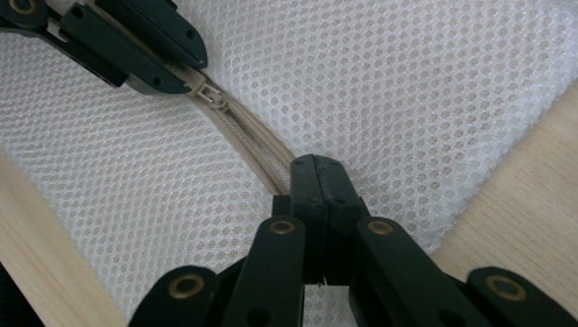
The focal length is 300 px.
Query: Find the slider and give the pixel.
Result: (214,101)
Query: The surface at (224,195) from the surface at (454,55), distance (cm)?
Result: 10.4 cm
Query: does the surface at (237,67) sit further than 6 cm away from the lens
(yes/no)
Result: yes
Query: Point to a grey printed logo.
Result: not in this picture
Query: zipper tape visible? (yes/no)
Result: yes
